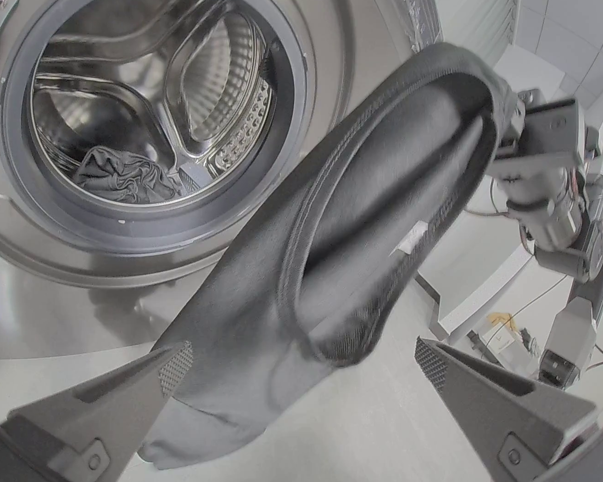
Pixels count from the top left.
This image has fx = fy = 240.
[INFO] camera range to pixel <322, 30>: 0.2 meters.
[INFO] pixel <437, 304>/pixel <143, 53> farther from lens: Pixel <437, 304>.
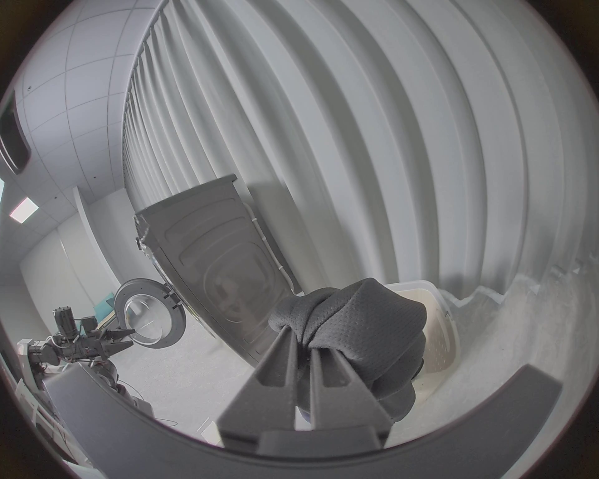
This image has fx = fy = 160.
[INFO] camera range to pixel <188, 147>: 0.8 meters.
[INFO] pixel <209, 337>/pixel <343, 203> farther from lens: Pixel <209, 337>.
